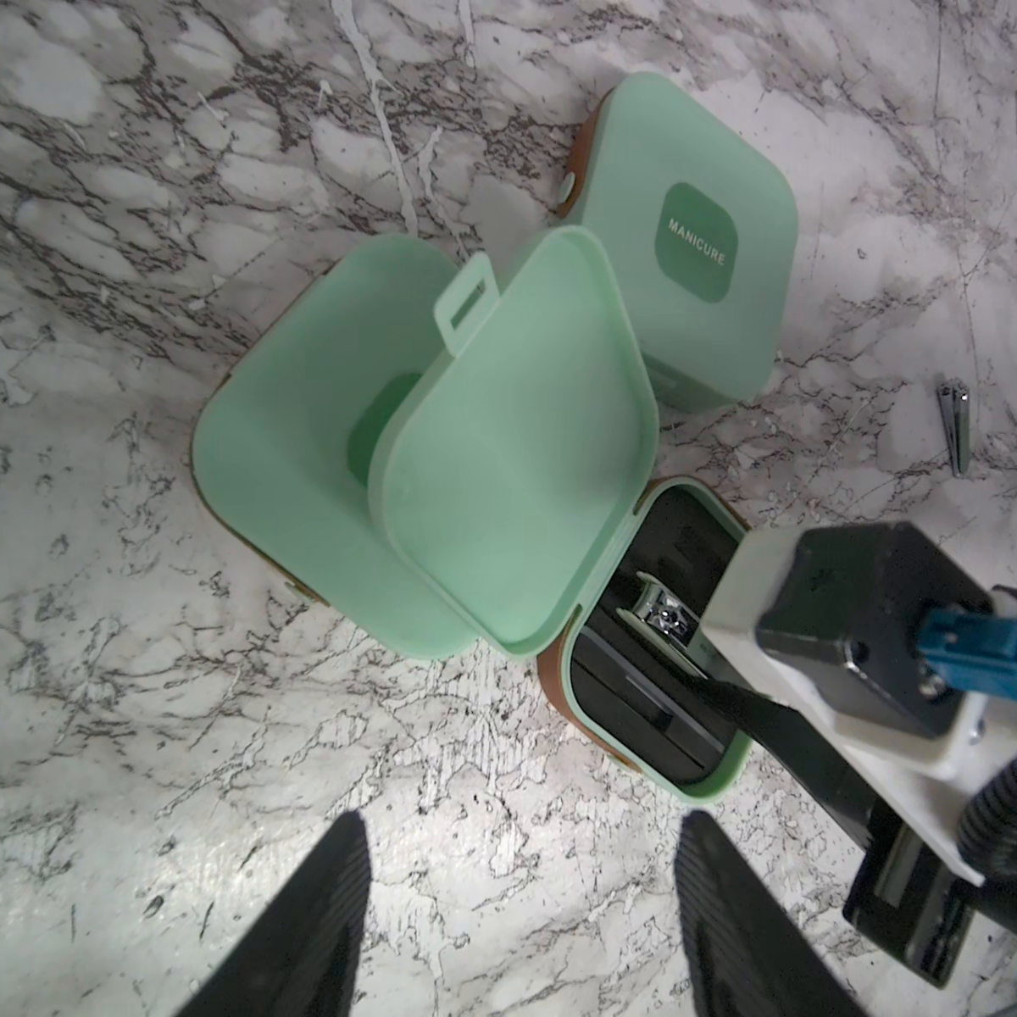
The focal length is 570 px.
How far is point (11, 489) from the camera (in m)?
0.16
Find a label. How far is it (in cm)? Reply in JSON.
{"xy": [695, 241], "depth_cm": 22.9}
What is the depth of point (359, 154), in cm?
20.1
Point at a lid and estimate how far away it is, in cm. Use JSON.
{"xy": [520, 439], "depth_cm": 17.0}
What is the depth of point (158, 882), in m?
0.17
